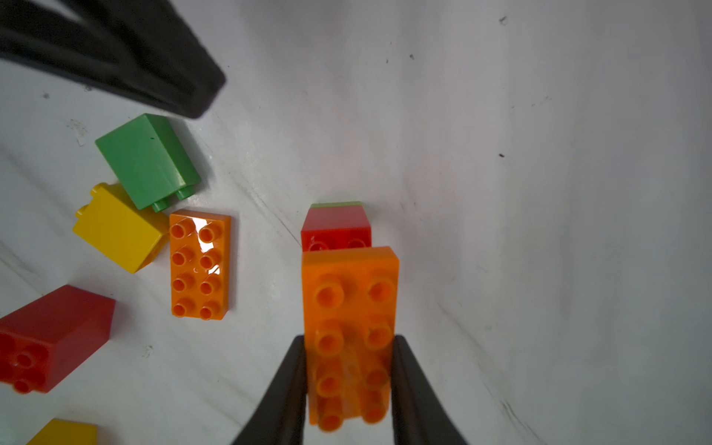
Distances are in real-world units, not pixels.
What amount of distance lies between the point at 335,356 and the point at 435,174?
114 mm

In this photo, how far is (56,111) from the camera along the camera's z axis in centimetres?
13.7

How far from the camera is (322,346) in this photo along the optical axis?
7.9cm

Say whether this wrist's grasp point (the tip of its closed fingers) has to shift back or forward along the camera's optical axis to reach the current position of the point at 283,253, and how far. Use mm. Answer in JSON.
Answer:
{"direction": "forward", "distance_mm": 66}

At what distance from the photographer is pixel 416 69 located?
140 mm

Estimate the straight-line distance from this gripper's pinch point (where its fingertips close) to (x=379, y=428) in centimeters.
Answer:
15.3

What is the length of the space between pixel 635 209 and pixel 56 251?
14.76 inches

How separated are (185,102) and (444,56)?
13.2cm

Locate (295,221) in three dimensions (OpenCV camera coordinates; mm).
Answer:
(-33, 5, 157)

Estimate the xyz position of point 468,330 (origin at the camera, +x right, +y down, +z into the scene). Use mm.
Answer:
(89, 80, 182)

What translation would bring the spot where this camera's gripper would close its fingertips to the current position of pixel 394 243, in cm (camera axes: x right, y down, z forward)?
(3.0, -3.2, 6.8)

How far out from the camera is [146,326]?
0.554 ft

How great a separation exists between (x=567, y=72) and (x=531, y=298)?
0.137 m

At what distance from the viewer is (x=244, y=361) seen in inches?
7.03

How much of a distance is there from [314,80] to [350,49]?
25 mm

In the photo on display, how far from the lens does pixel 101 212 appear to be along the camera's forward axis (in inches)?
5.33

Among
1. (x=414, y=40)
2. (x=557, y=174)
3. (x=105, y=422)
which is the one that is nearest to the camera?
(x=414, y=40)

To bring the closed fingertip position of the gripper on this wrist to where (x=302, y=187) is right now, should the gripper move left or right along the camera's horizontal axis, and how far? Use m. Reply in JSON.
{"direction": "left", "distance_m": 0.029}

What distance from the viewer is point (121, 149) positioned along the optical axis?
0.128 metres

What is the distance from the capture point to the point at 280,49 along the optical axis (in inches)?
5.30

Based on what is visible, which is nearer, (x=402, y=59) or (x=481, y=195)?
(x=402, y=59)

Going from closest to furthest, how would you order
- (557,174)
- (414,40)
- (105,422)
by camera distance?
(414,40) < (557,174) < (105,422)

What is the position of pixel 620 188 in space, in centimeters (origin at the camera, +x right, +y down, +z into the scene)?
(17.9, -1.5, 16.3)

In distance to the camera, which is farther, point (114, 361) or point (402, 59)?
point (114, 361)

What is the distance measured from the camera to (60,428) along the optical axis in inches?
7.16

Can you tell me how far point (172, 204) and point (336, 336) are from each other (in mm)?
132
